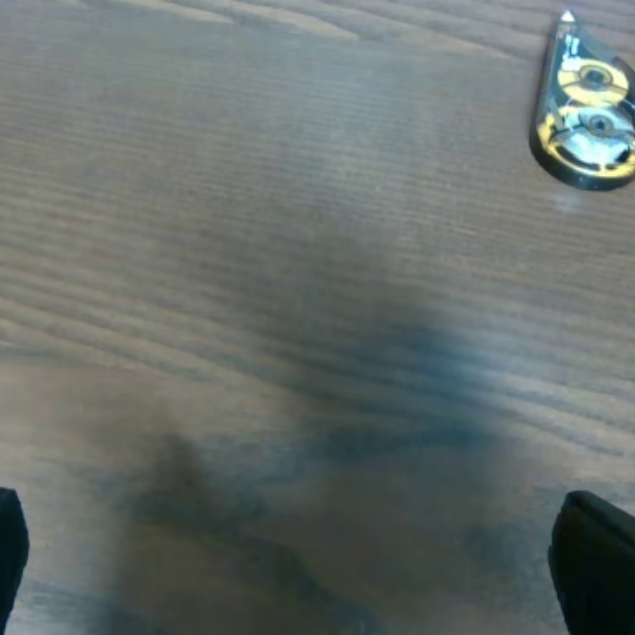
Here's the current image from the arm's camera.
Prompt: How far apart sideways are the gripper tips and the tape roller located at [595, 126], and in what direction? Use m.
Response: Roughly 0.123 m right for the tape roller located at [595, 126].

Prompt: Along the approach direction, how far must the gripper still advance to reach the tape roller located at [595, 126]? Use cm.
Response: 16.5 cm more.

